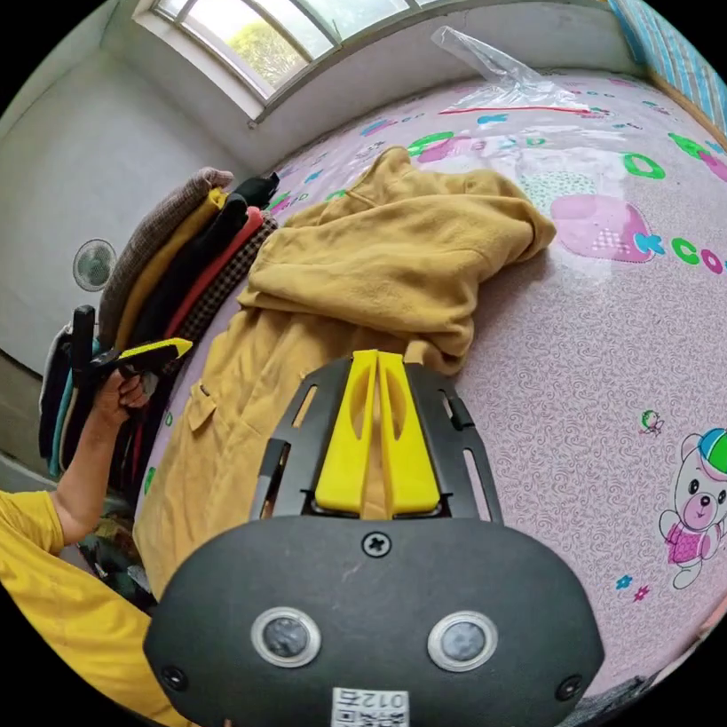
- Tell me which of pixel 513,268 and pixel 502,383 sits nearer to the lens. Use a full sentence.
- Measured from the camera, the closer of pixel 513,268 and pixel 502,383 is pixel 502,383.
- How far is it from pixel 513,268 over to pixel 502,383? Report lengths in m. Use a full sentence.
- A straight line from pixel 513,268 to pixel 502,383 would be 0.150 m long.
- Find which of pixel 218,528 and pixel 215,364 lies farther from the camera. Use a full sentence.
- Checking pixel 218,528 against pixel 215,364, the farther from the camera turns out to be pixel 215,364.
- How far from the camera would you say pixel 509,425 is? Report lengths in m. Use a full sentence.
- Seen from the camera, pixel 509,425 lies at a depth of 0.203 m.
- camera to pixel 491,425 longer than camera to pixel 259,206? (yes/no)
- No
